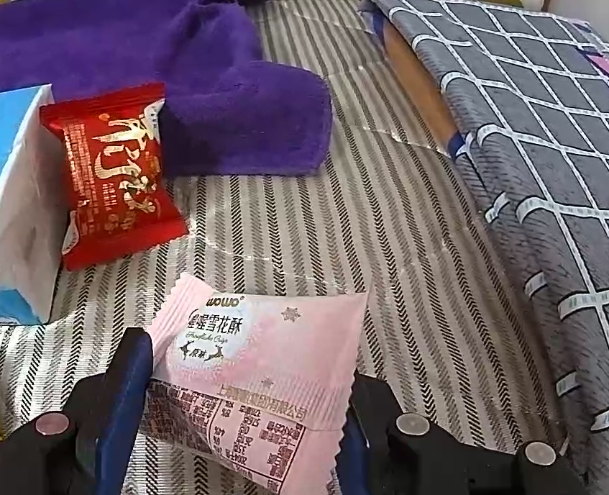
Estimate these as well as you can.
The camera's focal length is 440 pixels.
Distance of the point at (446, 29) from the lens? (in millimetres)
250 mm
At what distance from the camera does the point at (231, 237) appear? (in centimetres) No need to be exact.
19 cm
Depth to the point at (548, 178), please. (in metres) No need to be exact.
0.18 m
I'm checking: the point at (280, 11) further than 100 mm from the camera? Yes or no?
yes
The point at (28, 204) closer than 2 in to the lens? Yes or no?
no
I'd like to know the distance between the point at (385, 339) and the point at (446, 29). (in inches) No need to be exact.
8 in
